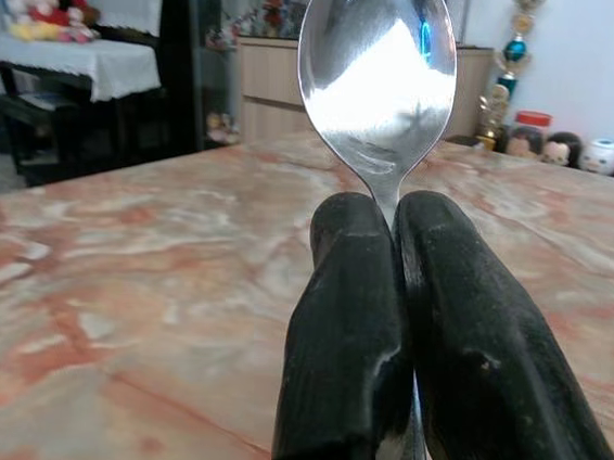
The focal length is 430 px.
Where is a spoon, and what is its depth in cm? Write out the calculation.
Location: (378, 46)
Endpoints: (302, 92), (453, 92)
Size in pixels = 453 - 302 = 151 px
Actual size ≈ 3.9 cm
Distance = focal length · actual size / size in pixels = 430 · 3.9 / 151 = 11.1 cm
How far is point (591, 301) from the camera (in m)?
0.370
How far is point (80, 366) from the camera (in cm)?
26.5
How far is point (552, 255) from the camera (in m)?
0.445
